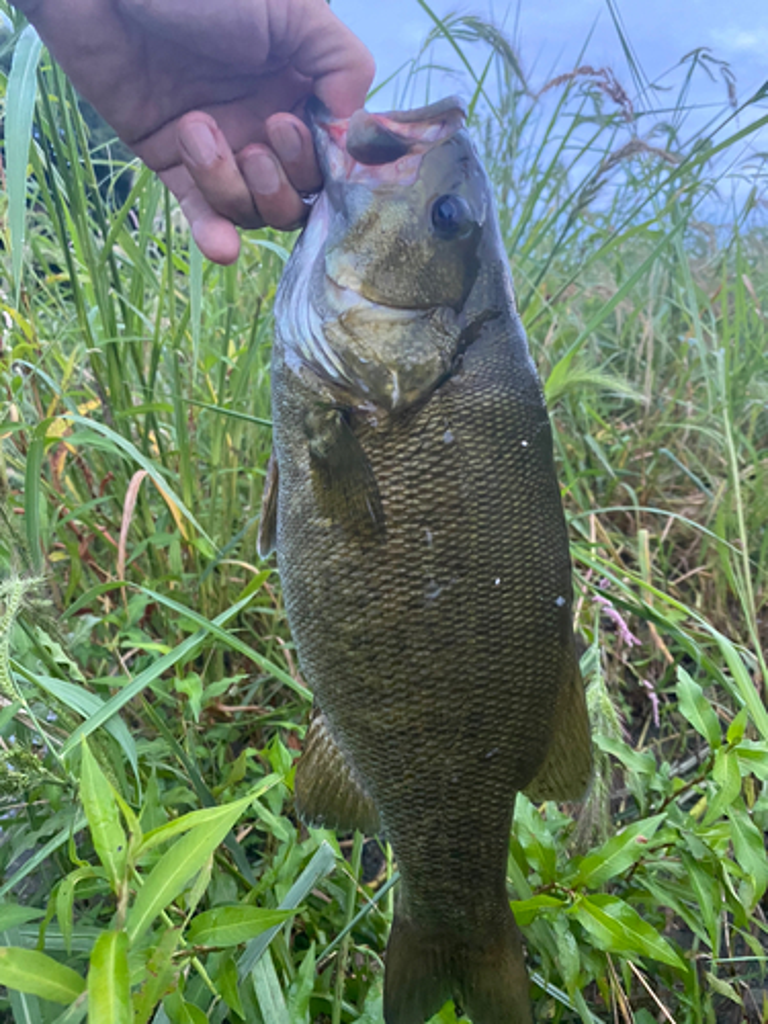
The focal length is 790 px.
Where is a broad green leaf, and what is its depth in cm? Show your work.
Pixel: (19, 140)
Endpoints: (17, 306), (29, 25)
Apparent size = √((29 − 17)² + (306 − 25)²) = 281 px
True size ≈ 13.0 cm
Depth = focal length × true size / apparent size = 790 × 13.0 / 281 = 36.5 cm
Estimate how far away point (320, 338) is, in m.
0.376
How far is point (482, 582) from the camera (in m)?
0.350
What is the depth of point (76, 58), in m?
0.414
